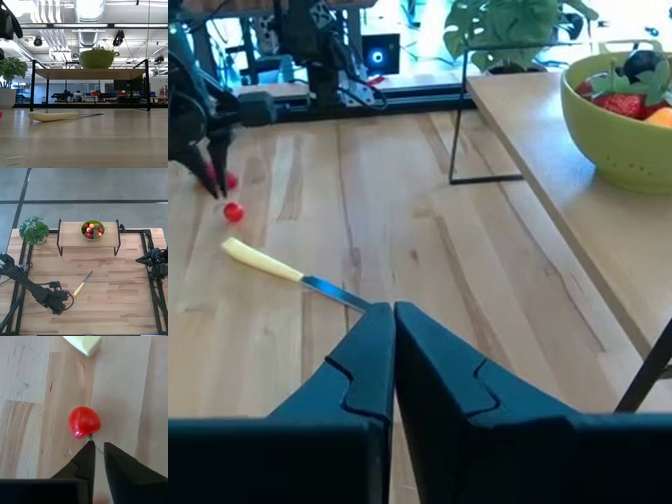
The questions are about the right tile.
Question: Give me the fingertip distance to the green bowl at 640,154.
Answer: Approximately 10.4 inches.

